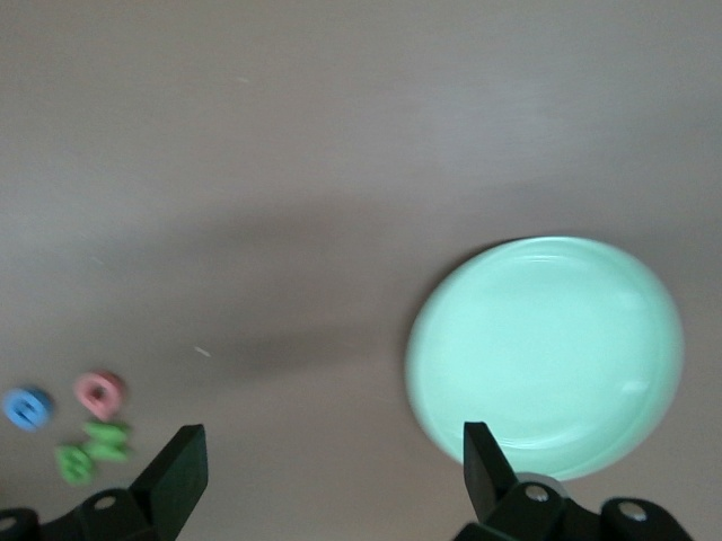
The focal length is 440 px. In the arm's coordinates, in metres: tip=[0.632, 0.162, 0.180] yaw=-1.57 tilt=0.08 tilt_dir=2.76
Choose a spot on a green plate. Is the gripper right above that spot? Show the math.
Green plate: pixel (547, 340)
Spot straight below the gripper: (354, 305)
Error right in the picture: about 0.153 m
Error up in the picture: about -0.031 m
Picture right, in the arm's axes = (cos(yaw), sin(yaw)) = (cos(-1.57), sin(-1.57)) = (0.001, -1.000)
Picture up, in the arm's axes = (-sin(yaw), cos(yaw)) = (1.000, 0.001)
Move = error right * picture right + error up * picture up = 0.153 * (0.001, -1.000) + (-0.031) * (1.000, 0.001) = (-0.031, -0.153) m
Target = tip + move = (0.632, 0.162) + (-0.031, -0.153) = (0.601, 0.009) m
Distance to move = sqrt((-0.031)^2 + (-0.153)^2) = 0.156 m
Lined up (within 0.02 m)? 0.156 >= 0.02, so no
